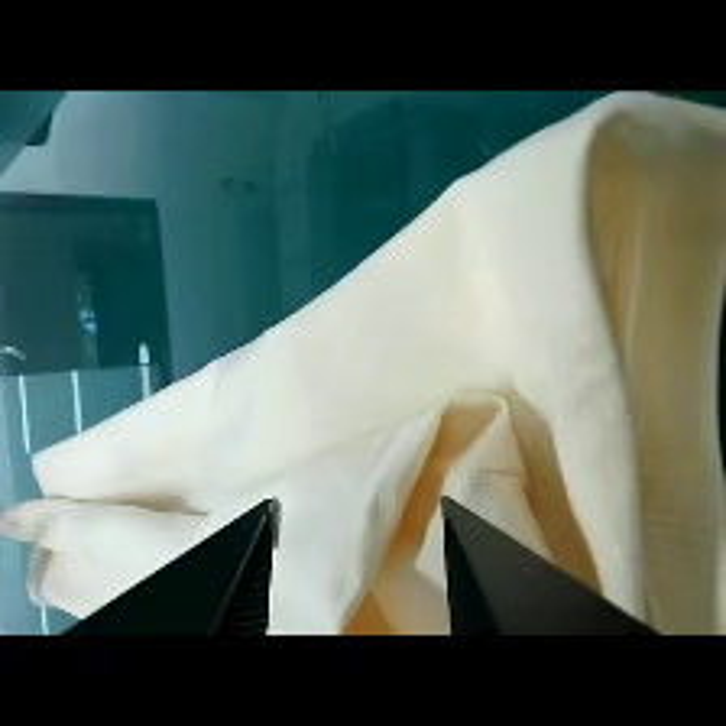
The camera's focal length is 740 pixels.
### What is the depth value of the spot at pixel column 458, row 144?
approx. 24.6 cm

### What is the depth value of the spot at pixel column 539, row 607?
approx. 11.0 cm

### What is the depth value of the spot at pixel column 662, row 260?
approx. 17.4 cm

